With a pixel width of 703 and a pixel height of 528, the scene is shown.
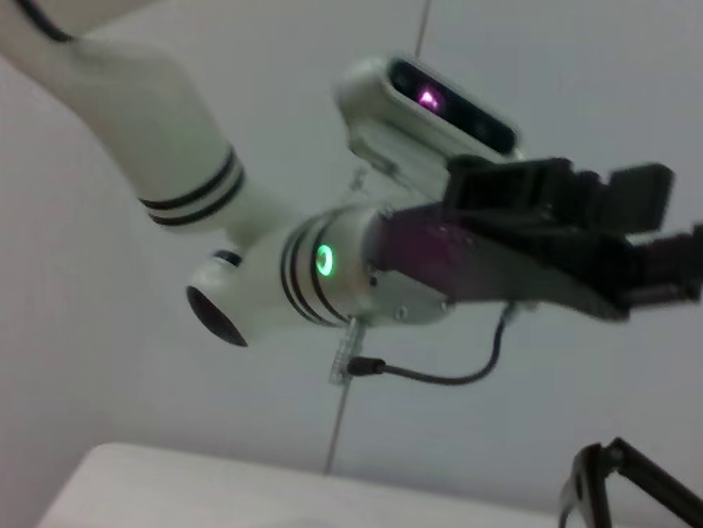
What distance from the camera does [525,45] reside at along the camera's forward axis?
0.732 m

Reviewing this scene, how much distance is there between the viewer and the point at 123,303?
2.444 feet

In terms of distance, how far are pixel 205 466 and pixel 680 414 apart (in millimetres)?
431

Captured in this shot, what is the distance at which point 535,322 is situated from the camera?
2.540 feet

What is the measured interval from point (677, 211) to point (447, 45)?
25.0cm

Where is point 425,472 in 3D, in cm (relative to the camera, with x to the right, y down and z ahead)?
(6.7, 18.8, 78.6)

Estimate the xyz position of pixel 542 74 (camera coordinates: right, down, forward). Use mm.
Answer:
(161, -159, 737)

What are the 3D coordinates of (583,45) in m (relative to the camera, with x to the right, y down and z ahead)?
(0.195, -0.183, 0.734)

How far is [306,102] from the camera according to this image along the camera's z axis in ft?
2.395

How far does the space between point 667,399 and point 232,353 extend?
0.397 metres

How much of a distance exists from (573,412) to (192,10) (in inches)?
18.75

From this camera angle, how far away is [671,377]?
0.791 m

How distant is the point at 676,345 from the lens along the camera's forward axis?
2.580ft

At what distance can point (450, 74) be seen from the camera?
73.2 centimetres

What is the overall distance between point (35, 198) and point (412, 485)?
0.401 m

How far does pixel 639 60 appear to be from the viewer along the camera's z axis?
0.739 metres

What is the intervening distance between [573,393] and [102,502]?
1.352 ft

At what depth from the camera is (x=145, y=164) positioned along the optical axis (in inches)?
17.82
